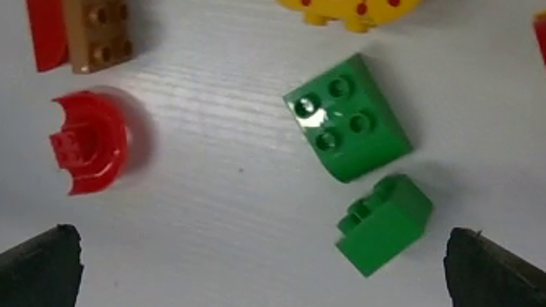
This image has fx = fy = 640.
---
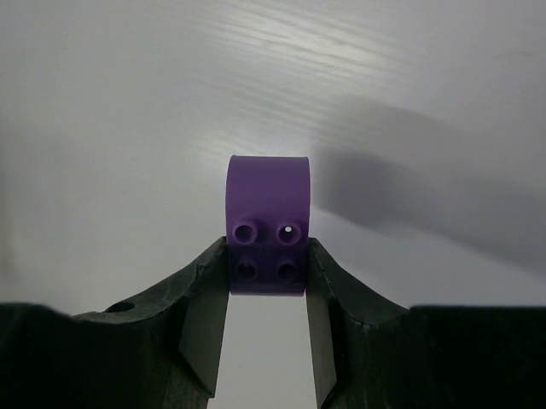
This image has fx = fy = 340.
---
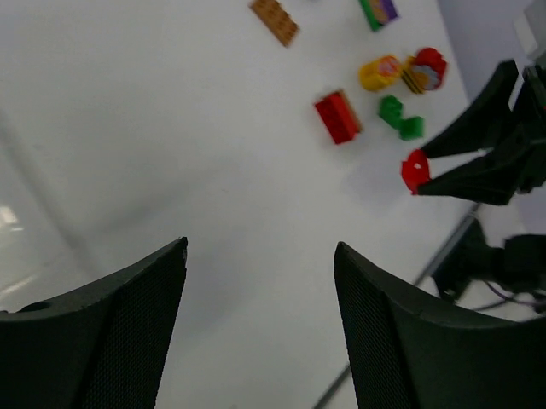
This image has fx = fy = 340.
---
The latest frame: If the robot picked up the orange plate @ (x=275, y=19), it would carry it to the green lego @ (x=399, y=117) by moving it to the right in the frame.
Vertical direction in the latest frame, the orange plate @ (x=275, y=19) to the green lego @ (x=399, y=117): down.
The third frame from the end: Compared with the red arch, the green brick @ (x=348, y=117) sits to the right in the photo.
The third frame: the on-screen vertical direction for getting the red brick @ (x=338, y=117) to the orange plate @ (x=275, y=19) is up
